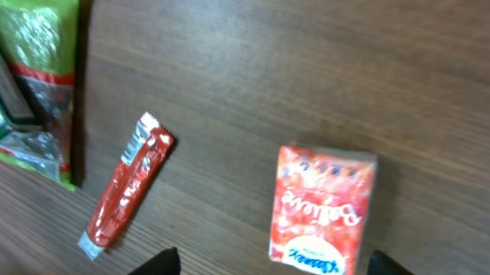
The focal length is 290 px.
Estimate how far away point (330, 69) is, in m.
0.169
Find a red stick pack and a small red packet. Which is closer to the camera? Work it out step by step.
Red stick pack: pixel (125, 191), depth ≈ 23.3 cm
Small red packet: pixel (324, 212), depth ≈ 14.9 cm
Depths: 14.9 < 23.3
Closer to the camera: small red packet
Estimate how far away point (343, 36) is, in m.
0.163
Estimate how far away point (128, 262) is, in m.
0.261
